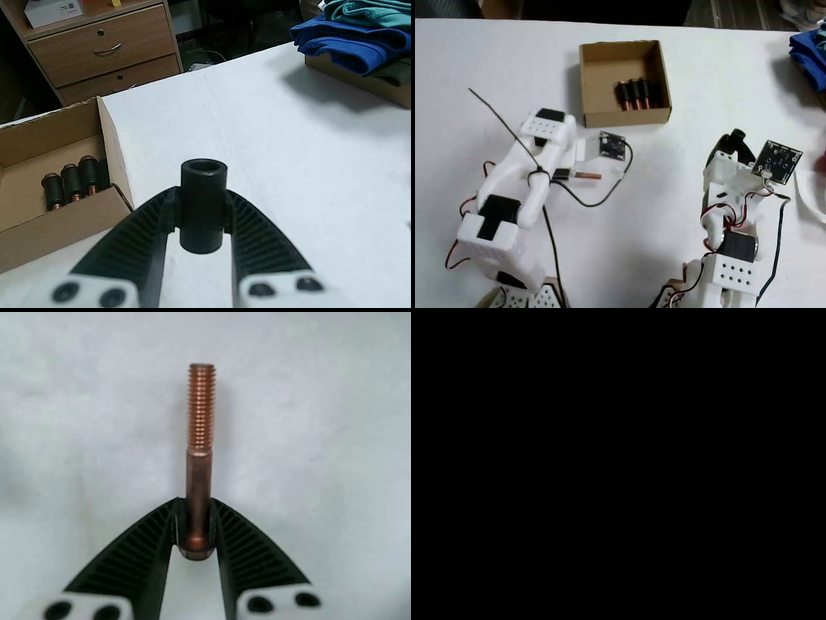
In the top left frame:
| the box at pixel 110,131 depth | 0.298 m. |
| the black sleeve at pixel 204,204 depth | 0.129 m. |
| the spot at 67,118 depth | 0.340 m. |
| the spot at 373,90 depth | 0.324 m. |
